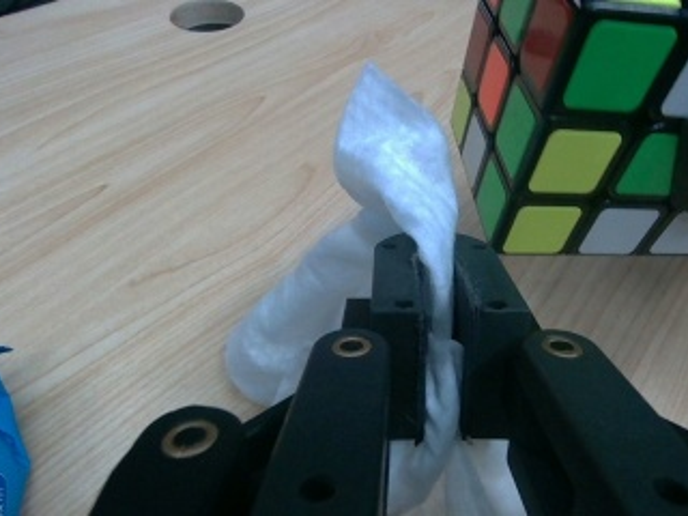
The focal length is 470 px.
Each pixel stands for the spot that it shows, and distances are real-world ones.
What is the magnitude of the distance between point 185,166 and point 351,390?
0.645 ft

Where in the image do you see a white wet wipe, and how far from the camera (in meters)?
(398, 170), 0.100 meters

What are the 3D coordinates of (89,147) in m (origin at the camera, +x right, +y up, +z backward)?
(-0.125, 0.055, -0.241)

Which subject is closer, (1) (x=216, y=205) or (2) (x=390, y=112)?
(2) (x=390, y=112)

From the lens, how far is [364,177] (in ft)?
0.333

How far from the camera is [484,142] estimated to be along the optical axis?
0.361 feet

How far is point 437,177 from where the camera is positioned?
0.103 metres

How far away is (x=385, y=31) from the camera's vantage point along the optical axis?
32.1 centimetres

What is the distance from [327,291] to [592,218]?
0.220 feet

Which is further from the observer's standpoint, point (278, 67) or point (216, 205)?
point (278, 67)

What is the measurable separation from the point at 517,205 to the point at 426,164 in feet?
0.074

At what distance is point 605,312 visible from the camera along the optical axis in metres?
0.179

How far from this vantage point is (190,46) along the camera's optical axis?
0.996ft

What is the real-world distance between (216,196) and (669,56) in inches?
7.35

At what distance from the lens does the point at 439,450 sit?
81 mm

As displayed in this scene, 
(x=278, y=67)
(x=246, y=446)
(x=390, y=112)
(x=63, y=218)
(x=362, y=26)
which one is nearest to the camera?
(x=246, y=446)

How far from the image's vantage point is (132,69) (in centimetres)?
28.6

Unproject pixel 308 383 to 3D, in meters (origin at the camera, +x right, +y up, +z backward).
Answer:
(-0.005, -0.017, -0.064)
